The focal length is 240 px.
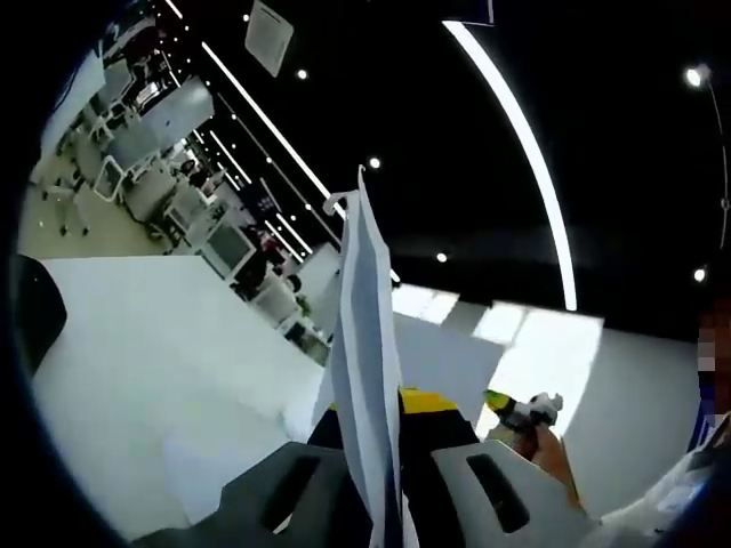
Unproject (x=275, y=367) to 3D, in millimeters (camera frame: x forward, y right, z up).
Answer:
(490, -261, -214)

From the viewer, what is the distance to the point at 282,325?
232.0 centimetres

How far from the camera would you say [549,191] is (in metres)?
1.446

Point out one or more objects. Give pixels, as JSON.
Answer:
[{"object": "white table", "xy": [149, 354]}]

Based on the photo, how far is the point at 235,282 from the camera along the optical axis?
72.94 inches

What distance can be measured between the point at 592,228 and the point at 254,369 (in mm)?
2816

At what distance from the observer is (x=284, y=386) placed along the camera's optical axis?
1.385ft

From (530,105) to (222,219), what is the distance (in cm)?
284.1

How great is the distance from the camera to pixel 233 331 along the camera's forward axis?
0.447 metres

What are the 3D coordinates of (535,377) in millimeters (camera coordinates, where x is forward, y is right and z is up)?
(2148, 1648, -1139)

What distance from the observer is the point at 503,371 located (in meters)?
2.478

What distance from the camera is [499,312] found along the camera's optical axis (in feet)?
10.403

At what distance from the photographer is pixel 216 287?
613 millimetres

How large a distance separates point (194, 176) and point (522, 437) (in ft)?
13.313

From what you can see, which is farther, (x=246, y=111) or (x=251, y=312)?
(x=246, y=111)

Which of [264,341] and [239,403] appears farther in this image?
[264,341]

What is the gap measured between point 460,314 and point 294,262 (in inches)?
168.24

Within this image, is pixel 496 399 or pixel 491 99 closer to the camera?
pixel 496 399
